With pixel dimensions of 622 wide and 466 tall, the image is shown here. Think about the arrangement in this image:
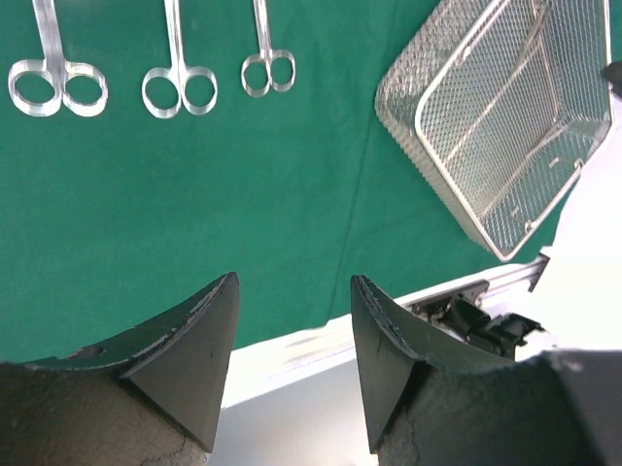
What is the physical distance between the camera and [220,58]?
0.281m

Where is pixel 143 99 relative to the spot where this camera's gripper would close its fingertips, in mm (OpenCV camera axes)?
(-111, -114, 117)

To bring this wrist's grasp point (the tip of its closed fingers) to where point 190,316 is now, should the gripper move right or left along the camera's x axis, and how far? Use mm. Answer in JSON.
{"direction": "left", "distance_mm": 25}

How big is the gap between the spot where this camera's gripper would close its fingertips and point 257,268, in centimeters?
25.5

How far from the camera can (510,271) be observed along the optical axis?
75.2 centimetres

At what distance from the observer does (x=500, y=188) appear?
57.2 cm

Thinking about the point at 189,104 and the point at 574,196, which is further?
the point at 574,196

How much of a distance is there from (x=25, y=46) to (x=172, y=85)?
0.085 metres

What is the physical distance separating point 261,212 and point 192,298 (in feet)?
0.853

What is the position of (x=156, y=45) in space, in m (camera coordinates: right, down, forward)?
(-0.103, -0.130, 0.256)

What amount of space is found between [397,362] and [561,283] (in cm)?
89.5

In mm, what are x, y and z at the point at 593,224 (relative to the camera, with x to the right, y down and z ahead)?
(552, -25, 734)

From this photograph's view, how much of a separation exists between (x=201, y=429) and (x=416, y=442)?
59 millimetres

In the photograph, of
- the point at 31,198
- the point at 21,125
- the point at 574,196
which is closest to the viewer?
the point at 21,125

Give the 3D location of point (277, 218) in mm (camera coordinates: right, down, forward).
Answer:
(-31, -18, 381)

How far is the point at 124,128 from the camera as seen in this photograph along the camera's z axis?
0.886 feet

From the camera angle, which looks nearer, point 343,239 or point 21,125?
point 21,125

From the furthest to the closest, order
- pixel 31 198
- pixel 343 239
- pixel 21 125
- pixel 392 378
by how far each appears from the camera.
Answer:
1. pixel 343 239
2. pixel 31 198
3. pixel 21 125
4. pixel 392 378

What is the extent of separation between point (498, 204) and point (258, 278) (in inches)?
15.61

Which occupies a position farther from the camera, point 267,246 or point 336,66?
point 267,246

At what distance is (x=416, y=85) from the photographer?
1.060 ft

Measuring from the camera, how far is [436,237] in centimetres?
54.6

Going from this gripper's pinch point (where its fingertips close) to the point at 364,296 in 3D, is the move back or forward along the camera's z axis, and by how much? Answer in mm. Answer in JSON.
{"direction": "back", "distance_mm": 32}

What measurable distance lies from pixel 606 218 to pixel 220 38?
772 mm

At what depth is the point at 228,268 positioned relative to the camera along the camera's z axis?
0.380 meters

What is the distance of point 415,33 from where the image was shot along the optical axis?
36.0cm

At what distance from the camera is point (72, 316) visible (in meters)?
0.317
